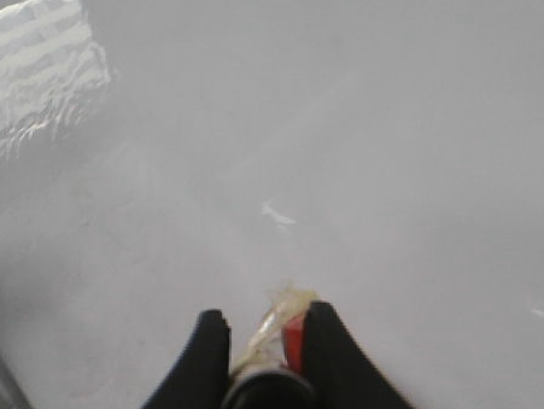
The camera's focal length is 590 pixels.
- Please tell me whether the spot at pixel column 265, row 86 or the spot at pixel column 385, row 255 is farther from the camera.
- The spot at pixel column 265, row 86
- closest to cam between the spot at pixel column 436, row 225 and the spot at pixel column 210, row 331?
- The spot at pixel column 210, row 331
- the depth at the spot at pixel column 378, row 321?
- 218 millimetres
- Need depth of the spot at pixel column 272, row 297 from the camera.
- 250 millimetres
